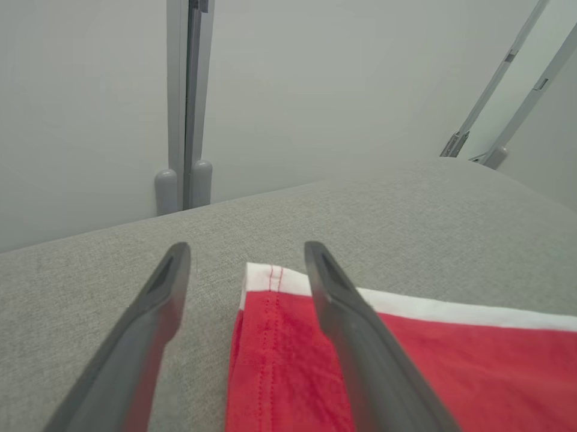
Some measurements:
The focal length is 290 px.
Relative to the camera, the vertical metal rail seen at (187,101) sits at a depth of 45.7 centimeters.
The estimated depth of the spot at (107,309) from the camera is 14.5 centimeters.
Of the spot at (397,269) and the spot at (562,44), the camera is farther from the spot at (562,44).
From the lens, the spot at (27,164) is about 34.7 centimeters away.
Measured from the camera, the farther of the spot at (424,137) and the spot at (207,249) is the spot at (424,137).
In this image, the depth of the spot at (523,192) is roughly 43.3 centimeters.
